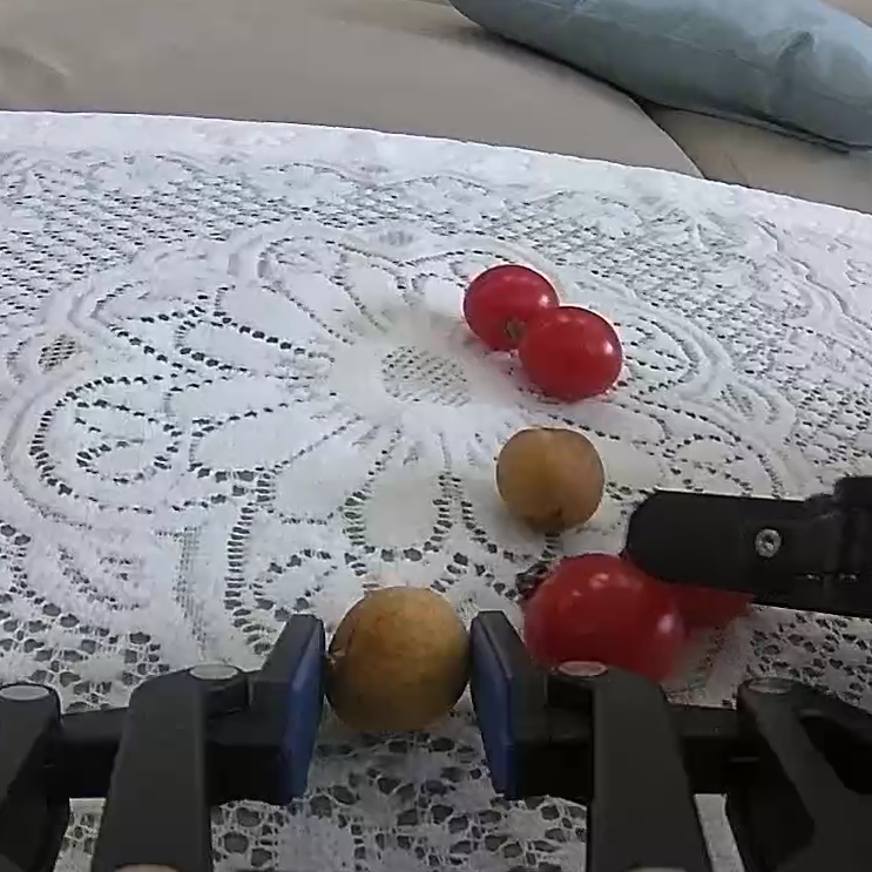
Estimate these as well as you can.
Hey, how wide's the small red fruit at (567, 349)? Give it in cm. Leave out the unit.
3.1
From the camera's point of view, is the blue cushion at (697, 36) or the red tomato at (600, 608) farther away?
blue cushion
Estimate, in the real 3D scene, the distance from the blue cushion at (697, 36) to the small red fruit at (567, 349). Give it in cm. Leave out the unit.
55.7
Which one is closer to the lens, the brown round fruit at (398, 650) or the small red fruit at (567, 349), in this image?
brown round fruit
